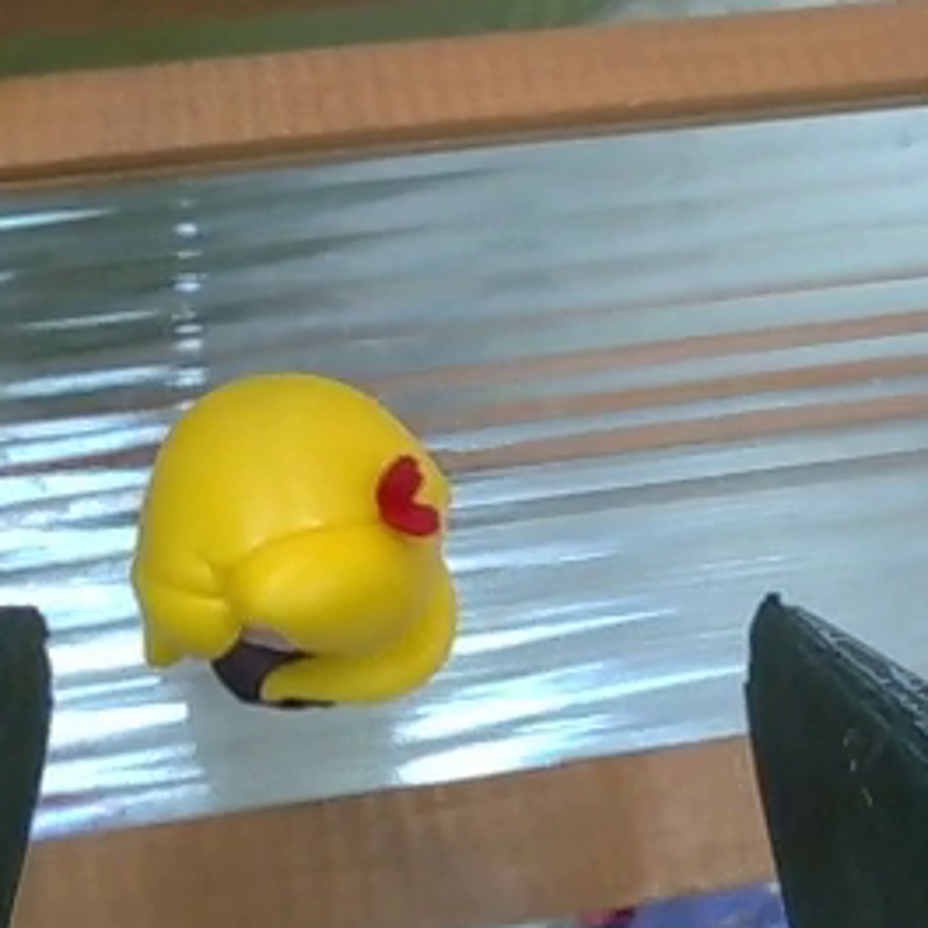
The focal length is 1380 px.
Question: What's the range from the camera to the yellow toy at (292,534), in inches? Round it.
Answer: Around 6 inches.

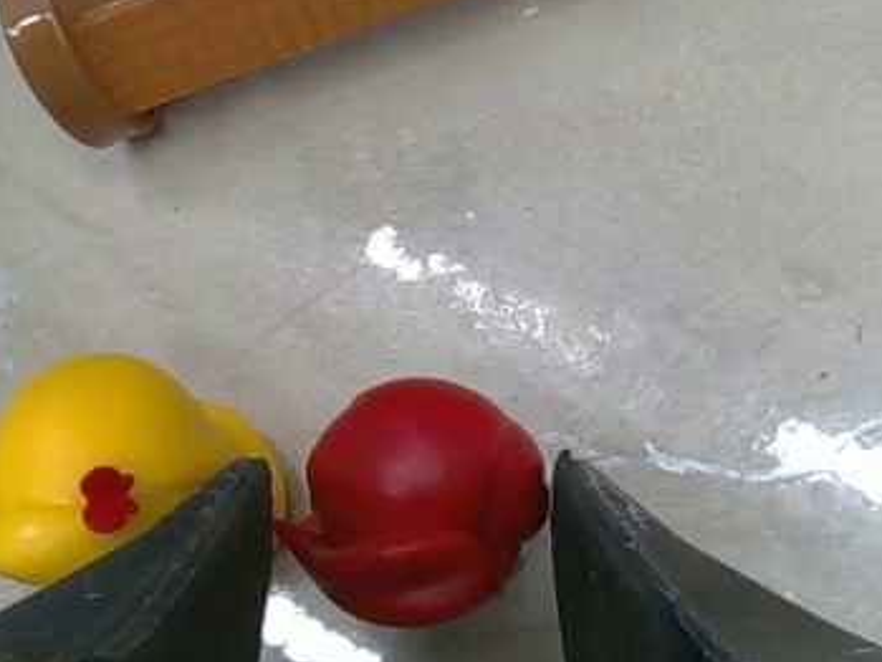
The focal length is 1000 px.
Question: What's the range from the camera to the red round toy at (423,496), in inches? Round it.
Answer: Around 5 inches.

